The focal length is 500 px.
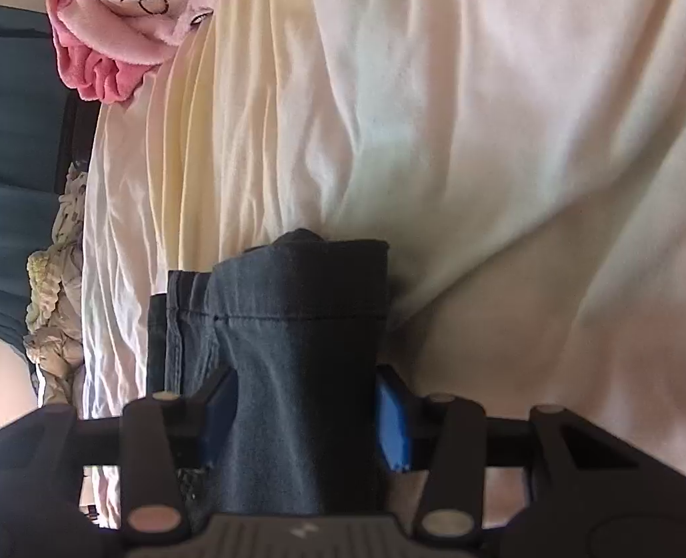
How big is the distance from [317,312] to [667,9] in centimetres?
11.7

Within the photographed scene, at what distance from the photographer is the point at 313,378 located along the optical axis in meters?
0.128

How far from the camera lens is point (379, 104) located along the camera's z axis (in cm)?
18.1

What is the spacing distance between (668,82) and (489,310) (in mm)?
80

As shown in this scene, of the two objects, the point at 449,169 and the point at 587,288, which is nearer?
the point at 587,288

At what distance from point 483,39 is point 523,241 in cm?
6.2

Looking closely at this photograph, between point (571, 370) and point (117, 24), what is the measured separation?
0.509 m

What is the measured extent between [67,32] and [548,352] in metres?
0.580

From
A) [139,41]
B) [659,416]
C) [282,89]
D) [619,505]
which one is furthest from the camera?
[139,41]

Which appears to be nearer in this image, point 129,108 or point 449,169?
point 449,169

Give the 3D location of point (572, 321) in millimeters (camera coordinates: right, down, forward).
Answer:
(59, 11, 118)

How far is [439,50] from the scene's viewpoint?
15.1cm

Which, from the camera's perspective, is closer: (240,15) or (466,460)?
(466,460)

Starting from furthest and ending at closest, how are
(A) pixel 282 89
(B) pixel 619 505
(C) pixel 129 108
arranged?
(C) pixel 129 108, (A) pixel 282 89, (B) pixel 619 505

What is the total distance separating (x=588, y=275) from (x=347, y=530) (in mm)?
89

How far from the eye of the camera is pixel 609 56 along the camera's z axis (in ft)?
0.319

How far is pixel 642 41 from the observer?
90mm

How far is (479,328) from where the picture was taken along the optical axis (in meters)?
0.144

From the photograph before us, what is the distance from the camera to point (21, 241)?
1.400 metres

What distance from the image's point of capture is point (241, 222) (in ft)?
0.964

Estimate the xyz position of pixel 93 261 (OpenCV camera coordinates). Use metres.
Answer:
(-0.317, -0.021, 0.578)

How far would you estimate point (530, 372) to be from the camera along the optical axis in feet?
0.420

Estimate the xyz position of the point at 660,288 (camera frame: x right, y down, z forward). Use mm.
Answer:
(72, 3, 96)
